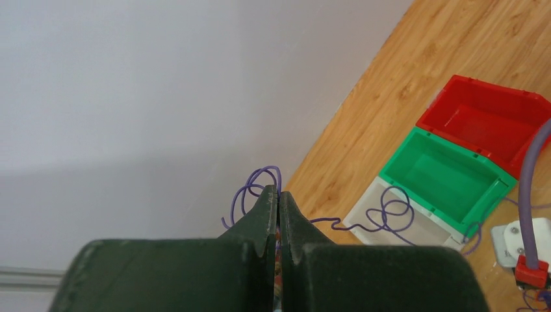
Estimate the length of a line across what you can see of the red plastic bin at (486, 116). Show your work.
Real size: about 12.0 cm
Edge pixels: (468, 149), (501, 86)
Apparent size = sqrt((501 - 468)^2 + (149 - 86)^2) = 71 px
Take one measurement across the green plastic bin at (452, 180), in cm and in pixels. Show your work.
Real size: about 12.1 cm
Edge pixels: (426, 208), (467, 149)
Apparent size = sqrt((467 - 426)^2 + (208 - 149)^2) = 72 px
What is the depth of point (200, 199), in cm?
70.5
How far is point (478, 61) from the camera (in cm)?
58.6
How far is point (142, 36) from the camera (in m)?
0.489
